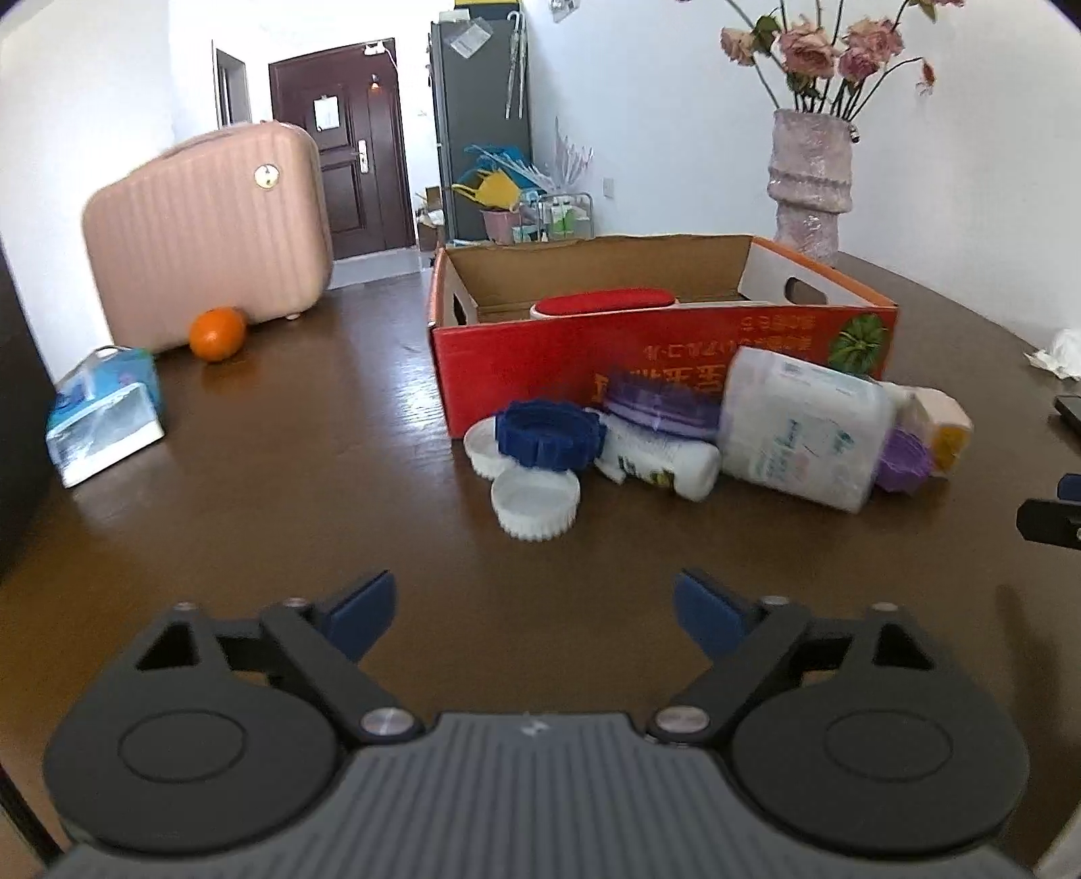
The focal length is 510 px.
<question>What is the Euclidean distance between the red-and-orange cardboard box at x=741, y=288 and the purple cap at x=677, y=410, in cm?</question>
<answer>As the crow flies, the red-and-orange cardboard box at x=741, y=288 to the purple cap at x=677, y=410 is 34.0 cm.</answer>
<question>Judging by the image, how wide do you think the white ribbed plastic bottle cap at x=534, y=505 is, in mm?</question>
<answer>The white ribbed plastic bottle cap at x=534, y=505 is roughly 39 mm across.</answer>
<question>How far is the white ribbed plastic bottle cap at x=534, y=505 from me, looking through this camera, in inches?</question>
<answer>The camera is separated from the white ribbed plastic bottle cap at x=534, y=505 by 8.9 in.</answer>
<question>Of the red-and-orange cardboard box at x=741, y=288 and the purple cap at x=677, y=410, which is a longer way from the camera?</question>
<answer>Of the two, the red-and-orange cardboard box at x=741, y=288 and the purple cap at x=677, y=410, the farther is the red-and-orange cardboard box.</answer>
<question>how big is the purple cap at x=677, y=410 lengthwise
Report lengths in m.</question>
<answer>The actual length of the purple cap at x=677, y=410 is close to 0.059 m.</answer>
